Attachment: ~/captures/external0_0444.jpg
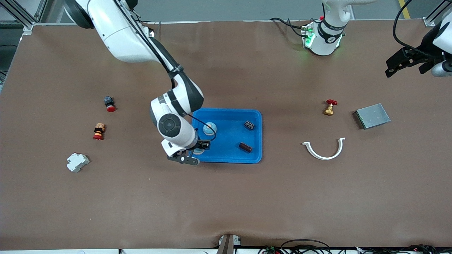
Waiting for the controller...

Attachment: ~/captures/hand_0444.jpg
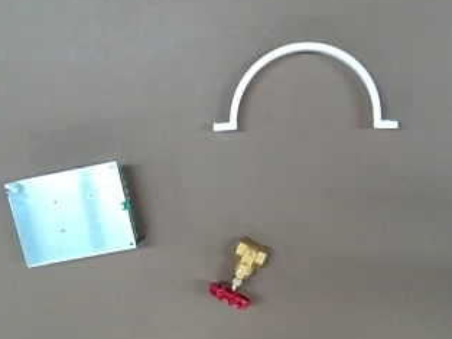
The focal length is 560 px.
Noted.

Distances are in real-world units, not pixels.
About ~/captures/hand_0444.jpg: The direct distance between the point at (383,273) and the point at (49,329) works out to 16.0 inches.
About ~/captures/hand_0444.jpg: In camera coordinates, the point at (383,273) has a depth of 25.1 inches.
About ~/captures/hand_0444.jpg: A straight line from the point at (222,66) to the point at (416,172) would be 9.7 inches long.
